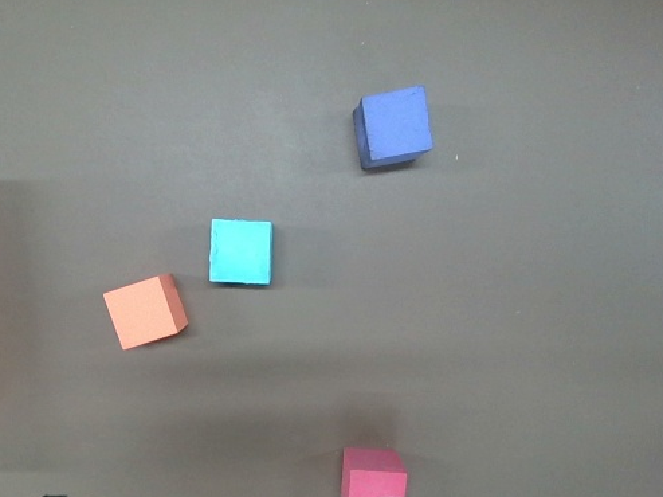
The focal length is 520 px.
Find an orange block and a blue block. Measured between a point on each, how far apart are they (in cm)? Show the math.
Orange block: pixel (148, 313), depth ≈ 51.6 cm
Blue block: pixel (392, 120), depth ≈ 48.0 cm
Difference in the image plane ≈ 29.4 cm
Depth difference = 51.6 - 48.0 = 3.6 cm
Distance = √(difference in the image plane² + depth difference²) = √(29.4² + 3.6²) = 29.6 cm
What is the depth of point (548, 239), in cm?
54.8
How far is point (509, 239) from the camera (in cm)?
55.0
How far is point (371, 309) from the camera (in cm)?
56.6
